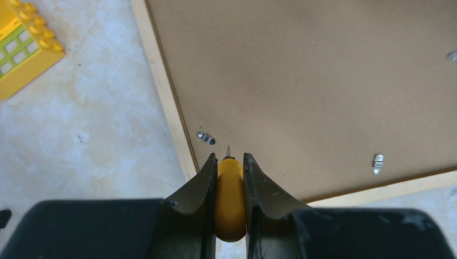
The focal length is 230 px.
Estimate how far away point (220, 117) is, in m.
0.253
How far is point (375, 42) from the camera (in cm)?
22.9
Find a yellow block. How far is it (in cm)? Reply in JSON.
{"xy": [24, 46], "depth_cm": 26.5}
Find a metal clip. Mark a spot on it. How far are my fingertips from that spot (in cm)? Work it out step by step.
Where the fingertips would meet: pixel (232, 159), depth ≈ 14.9 cm
Metal clip: pixel (205, 137), depth ≈ 25.7 cm
Ahead = object depth − fingertip depth = 25.7 − 14.9 = 10.8 cm
Right of the fingertips ≈ -2.9 cm
Down from the fingertips ≈ -1.0 cm
Total distance = √(ahead² + right² + down²) = √(10.8² + (-2.9)² + (-1.0)²) = 11.2 cm
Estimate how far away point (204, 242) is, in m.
0.085
